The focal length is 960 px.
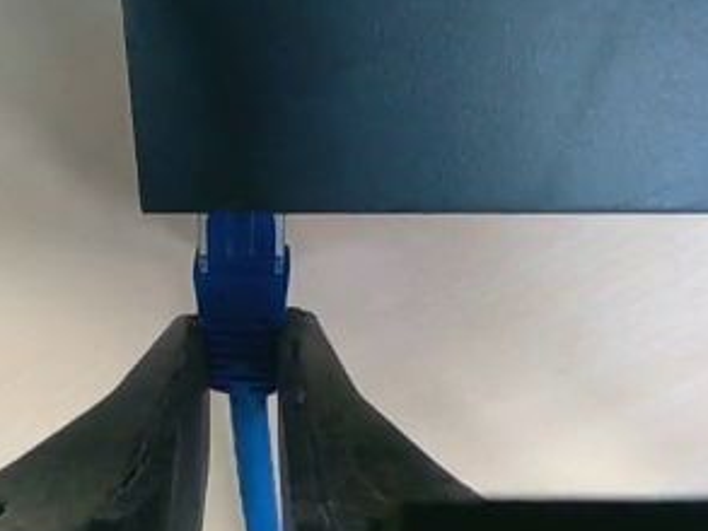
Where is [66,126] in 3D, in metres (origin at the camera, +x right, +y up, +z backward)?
(-0.044, 0.021, -0.144)

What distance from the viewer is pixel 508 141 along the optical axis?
0.383 feet

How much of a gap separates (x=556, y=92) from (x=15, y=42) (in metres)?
0.08

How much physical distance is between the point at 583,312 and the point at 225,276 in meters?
0.07

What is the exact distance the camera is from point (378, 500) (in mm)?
80

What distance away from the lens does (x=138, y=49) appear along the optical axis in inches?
4.25

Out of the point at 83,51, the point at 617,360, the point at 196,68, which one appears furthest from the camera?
the point at 617,360

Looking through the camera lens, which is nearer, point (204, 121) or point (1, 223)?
point (204, 121)

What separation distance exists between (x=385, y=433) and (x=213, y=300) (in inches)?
1.85

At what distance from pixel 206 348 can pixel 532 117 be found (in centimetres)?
5.9

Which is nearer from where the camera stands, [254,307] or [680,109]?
[680,109]

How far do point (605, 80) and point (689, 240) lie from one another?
65mm

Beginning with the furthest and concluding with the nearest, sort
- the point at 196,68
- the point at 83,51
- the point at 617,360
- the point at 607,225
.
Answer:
1. the point at 617,360
2. the point at 607,225
3. the point at 83,51
4. the point at 196,68

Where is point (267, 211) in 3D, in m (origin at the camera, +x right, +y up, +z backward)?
(-0.011, 0.007, -0.121)

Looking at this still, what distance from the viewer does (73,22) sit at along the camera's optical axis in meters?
0.13

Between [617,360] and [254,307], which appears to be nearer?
[254,307]

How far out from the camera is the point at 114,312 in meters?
0.17

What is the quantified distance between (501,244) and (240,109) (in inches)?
2.65

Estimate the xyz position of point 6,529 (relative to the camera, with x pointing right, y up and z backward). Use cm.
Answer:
(-2.6, -2.0, -7.0)

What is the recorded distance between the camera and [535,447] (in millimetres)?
199

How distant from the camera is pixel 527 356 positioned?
183 mm

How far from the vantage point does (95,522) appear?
0.07 meters

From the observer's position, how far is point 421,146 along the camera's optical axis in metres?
0.12
